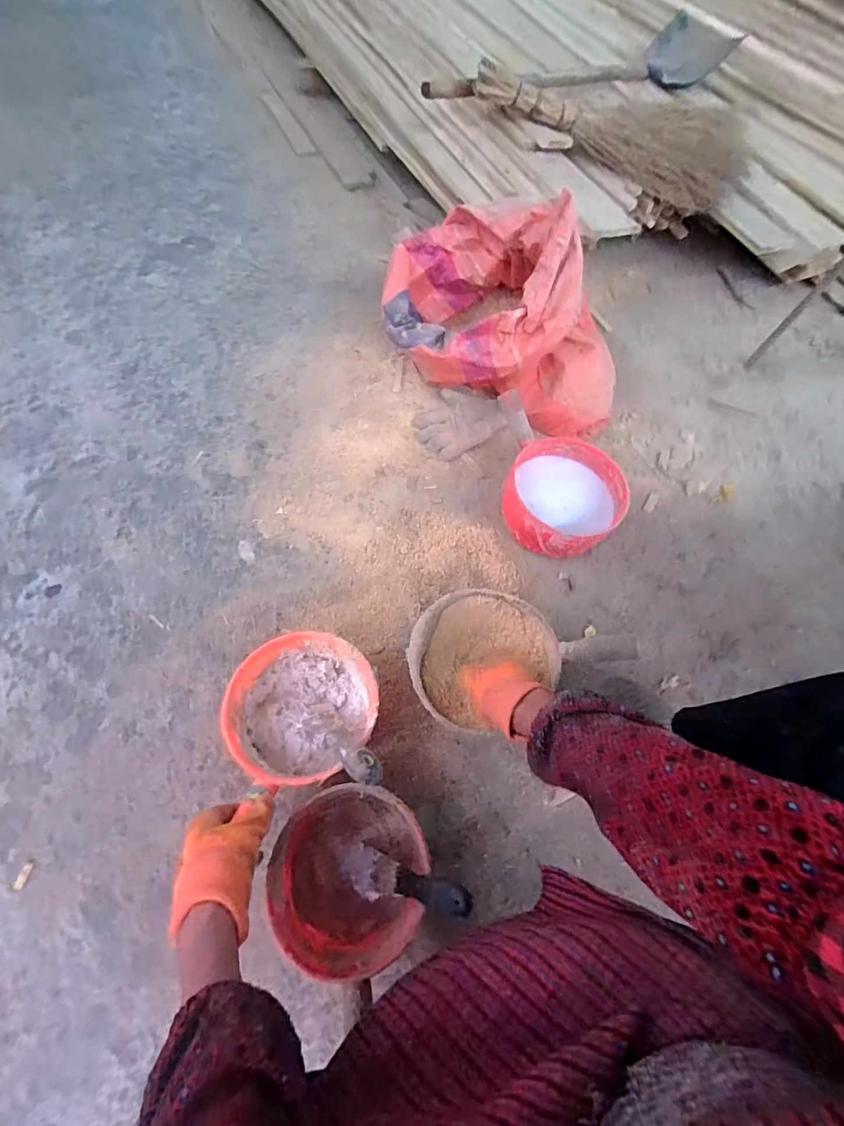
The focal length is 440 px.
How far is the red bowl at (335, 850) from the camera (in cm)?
53.4
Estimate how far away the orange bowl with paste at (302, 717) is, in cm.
60.9
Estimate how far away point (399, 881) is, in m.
0.50
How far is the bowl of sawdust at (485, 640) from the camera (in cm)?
64.8
